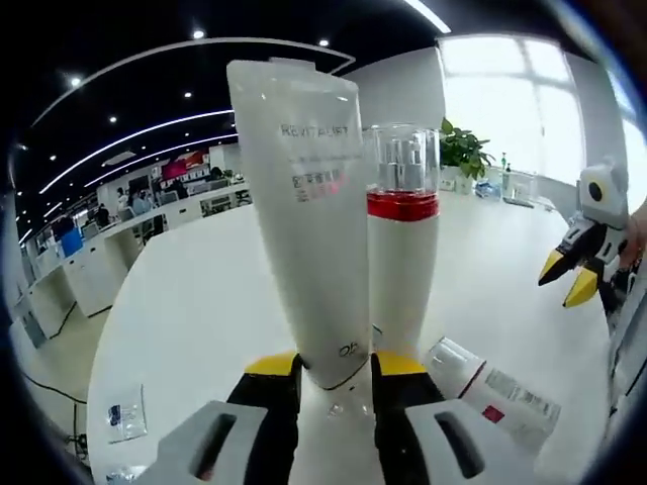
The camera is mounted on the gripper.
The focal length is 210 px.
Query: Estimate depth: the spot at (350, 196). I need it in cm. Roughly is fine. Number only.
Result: 7
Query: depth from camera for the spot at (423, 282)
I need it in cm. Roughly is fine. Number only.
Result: 12
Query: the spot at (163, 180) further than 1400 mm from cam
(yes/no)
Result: yes
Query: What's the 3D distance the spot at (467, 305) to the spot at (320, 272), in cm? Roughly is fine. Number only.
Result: 21
